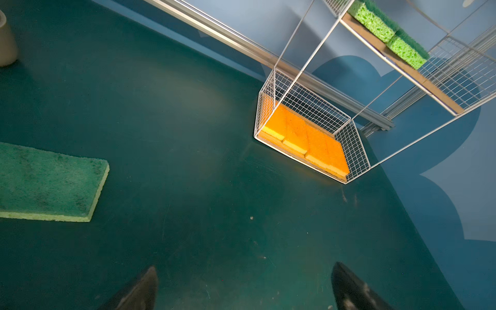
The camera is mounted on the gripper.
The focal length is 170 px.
- State the lateral offset of the green sponge at x=402, y=44 with respect to the gripper tips. Report lengths in cm.
= 22.3 right
- State the lateral offset of the rectangular dark-green-on-pale-green sponge at x=50, y=184 with respect to the gripper tips. Report lengths in cm.
= 20.9 left
- How much should the hand move up or down, in its own frame, to line up with the green sponge at x=402, y=44, in cm?
= 11.8 up
- Forward distance along the gripper's pointing direction, fingertips to the rectangular dark-green-on-pale-green sponge at x=50, y=184, in cm? Digits only.
= 9.4
- What distance is the green sponge at x=402, y=44 from the camera at, in cm? Digits only.
= 24.6
